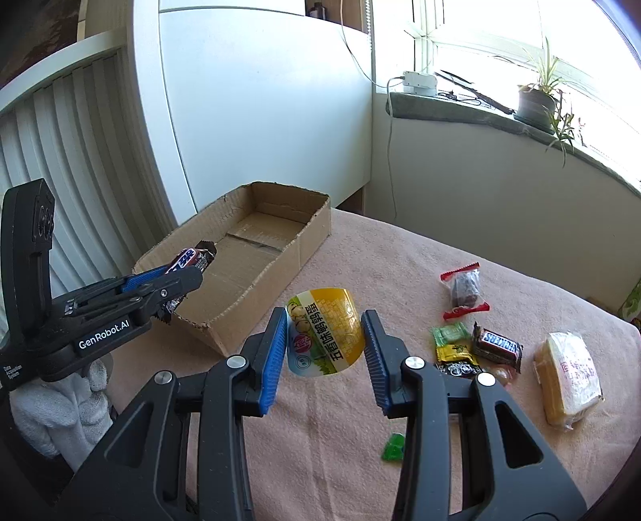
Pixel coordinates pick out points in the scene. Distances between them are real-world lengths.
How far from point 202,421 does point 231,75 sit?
416 mm

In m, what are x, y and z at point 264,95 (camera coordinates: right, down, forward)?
(-0.103, -0.276, 0.360)

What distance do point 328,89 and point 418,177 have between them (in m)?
0.381

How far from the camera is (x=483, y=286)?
28.1 centimetres

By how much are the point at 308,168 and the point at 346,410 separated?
1.615ft

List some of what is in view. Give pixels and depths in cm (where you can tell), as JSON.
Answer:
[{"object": "box", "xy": [309, 237], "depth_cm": 30.9}, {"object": "bar", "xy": [190, 259], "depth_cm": 17.8}, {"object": "small Snickers", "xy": [497, 347], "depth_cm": 19.2}, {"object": "green scrap", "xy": [393, 449], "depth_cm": 14.7}, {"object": "potted plant", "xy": [537, 100]}, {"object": "pink cloth", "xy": [361, 249], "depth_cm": 35.6}]

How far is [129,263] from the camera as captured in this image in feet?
1.221

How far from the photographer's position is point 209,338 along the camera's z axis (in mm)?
198

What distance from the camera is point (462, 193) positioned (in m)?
0.635

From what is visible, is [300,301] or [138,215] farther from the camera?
[138,215]

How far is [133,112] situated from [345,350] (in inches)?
14.92

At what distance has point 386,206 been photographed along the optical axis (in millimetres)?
822

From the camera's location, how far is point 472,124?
1.693 ft

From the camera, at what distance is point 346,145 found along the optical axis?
0.635m

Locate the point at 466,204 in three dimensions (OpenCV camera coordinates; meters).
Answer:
(0.430, -0.146, 0.643)

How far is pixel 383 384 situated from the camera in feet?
0.232

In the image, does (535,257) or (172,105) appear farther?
(535,257)

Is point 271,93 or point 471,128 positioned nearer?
point 271,93
